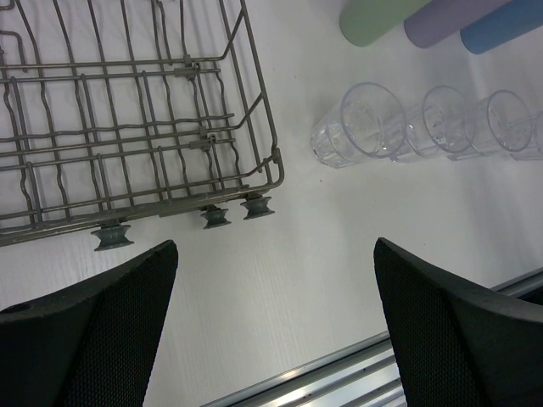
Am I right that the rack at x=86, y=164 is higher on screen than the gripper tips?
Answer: yes
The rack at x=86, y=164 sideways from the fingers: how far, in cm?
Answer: 18.5 centimetres to the left
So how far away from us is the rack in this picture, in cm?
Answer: 32.5 centimetres
